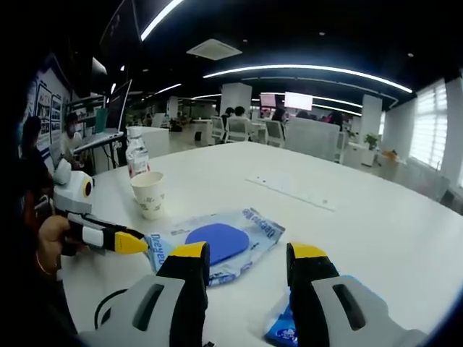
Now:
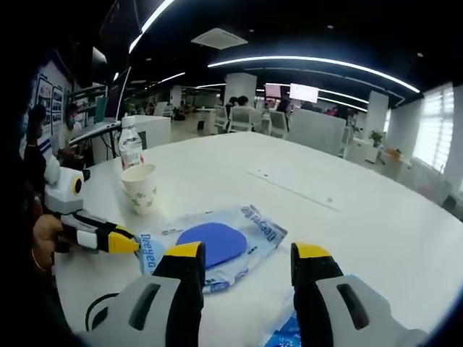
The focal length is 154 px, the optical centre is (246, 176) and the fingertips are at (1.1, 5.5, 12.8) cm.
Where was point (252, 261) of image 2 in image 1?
[254, 255]
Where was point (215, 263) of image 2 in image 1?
[222, 258]
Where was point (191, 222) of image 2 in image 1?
[197, 223]
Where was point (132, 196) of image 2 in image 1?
[141, 201]
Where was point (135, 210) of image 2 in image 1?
[143, 215]
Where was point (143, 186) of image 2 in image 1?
[152, 192]
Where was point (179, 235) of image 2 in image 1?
[187, 235]
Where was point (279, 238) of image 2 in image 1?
[277, 235]
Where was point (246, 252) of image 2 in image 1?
[249, 248]
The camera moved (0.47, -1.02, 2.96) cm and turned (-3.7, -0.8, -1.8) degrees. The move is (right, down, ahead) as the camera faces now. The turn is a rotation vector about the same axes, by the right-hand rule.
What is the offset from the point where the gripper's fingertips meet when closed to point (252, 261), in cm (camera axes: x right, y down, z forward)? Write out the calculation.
Match in image 1: (254, 255)
Lens distortion: large, but it has little effect on this depth
With the camera's turn undone = (254, 255) rotated by (3.7, 0.8, 1.8) degrees = (254, 243)
Shift in y = 243 - 261 = -18 px
Pixels from centre = 243 - 176 = 67 px
Depth = (focal length * move down - pixels from centre * move ahead) / shift = (154 * (-1.02) - 67 * 2.96) / (-18) = (-157.08 - 198.32) / (-18) = -355.4 / (-18) = 19.7 cm
Right of the camera: about 0.9 cm
Down from the camera: about 12.2 cm
From the fingertips = (right, down, depth) - fingertips = (0.9, 12.2, 19.7) - (1.1, 5.5, 12.8) = (-0.2, 6.7, 6.9) cm
If I closed now, would that point be between the fingertips? no
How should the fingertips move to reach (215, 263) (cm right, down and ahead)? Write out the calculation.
Match in image 1: (222, 258)
Lens distortion: too large to triangulate
Estimated depth: about 17.6 cm
Right of the camera: about -4.1 cm
Down from the camera: about 11.5 cm
From the fingertips = (right, down, depth) - fingertips = (-4.1, 11.5, 17.6) - (1.1, 5.5, 12.8) = (-5.2, 6.0, 4.8) cm
If I closed now, would that point be between the fingertips? no
